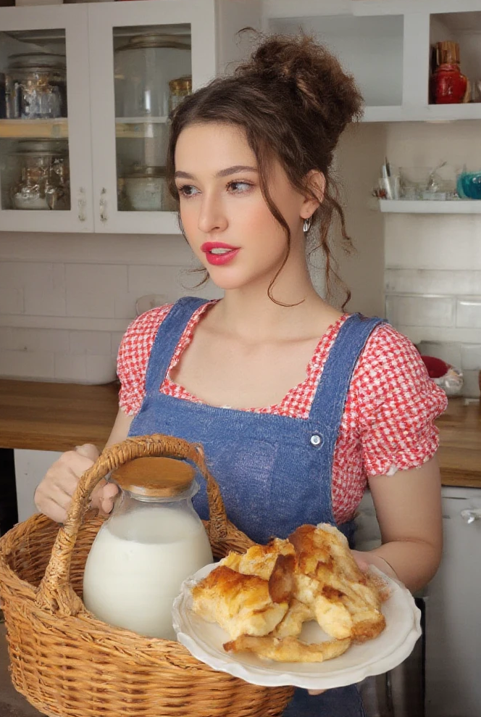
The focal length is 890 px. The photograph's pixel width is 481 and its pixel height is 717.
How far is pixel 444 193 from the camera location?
2.85 m

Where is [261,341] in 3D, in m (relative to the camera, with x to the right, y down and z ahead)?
(0.03, -0.03, 1.48)

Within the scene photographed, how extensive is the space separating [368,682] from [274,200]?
1482mm

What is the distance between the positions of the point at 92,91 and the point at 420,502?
1.89 m

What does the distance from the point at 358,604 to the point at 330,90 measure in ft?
2.95

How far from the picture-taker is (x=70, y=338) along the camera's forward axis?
3.25 m

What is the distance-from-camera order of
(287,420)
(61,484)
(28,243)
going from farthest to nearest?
(28,243) > (287,420) > (61,484)

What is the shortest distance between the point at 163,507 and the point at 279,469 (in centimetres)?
40

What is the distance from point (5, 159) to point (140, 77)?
21.1 inches

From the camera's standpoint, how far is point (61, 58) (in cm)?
278

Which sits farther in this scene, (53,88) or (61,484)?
(53,88)

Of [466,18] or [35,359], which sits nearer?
[466,18]

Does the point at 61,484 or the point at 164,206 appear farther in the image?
the point at 164,206

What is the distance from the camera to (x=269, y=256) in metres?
1.37

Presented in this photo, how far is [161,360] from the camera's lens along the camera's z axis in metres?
1.54

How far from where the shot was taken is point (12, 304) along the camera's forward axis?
328 centimetres

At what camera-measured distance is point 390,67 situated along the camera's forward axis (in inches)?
116

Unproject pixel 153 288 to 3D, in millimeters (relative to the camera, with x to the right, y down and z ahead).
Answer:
(-306, -244, 3126)

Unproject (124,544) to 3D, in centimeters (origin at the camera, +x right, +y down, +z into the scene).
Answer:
(-12, 19, 94)

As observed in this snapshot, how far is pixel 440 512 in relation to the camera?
1.34 m

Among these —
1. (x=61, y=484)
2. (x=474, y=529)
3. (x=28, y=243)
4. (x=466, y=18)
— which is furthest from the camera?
(x=28, y=243)

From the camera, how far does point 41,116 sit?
2.83m

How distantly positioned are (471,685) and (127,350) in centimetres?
141
